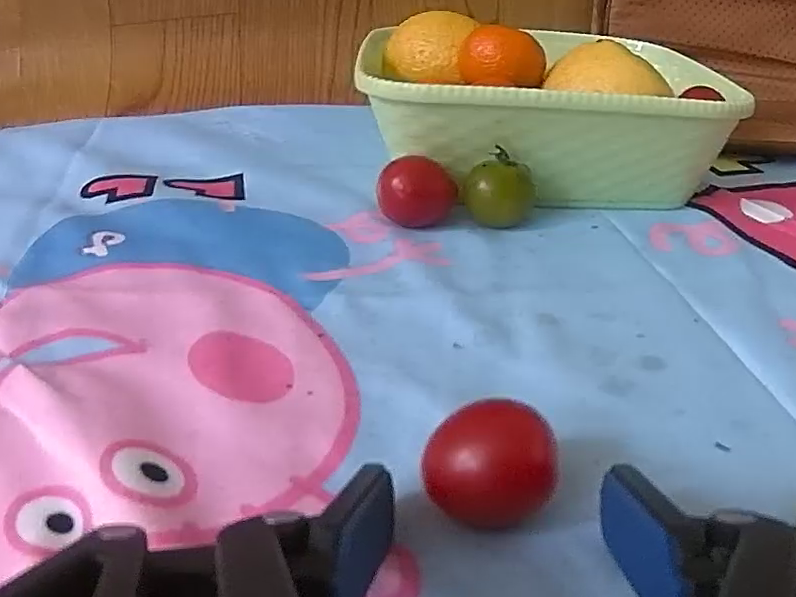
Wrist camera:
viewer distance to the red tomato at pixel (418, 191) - 275 millimetres
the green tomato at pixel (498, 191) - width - 29 millimetres
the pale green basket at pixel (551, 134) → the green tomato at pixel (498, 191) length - 32 millimetres
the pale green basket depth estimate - 288 millimetres
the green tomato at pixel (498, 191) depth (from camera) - 282 millimetres
